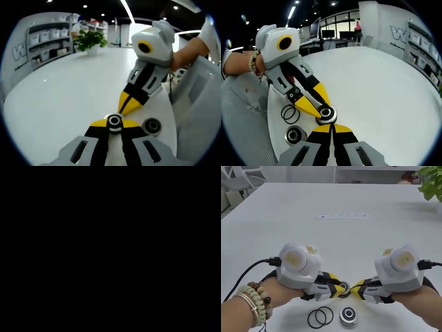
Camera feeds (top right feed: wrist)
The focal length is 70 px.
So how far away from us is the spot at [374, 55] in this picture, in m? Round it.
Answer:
0.51 meters or so.
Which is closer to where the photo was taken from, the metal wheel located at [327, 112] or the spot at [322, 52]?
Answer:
I'd say the metal wheel located at [327, 112].
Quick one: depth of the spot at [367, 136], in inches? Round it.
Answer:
About 4 inches from the camera.
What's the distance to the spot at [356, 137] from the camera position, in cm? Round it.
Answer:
About 10 centimeters.
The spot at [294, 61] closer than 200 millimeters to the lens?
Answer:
Yes
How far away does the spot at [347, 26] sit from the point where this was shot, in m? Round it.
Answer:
Estimated at 2.38 meters.
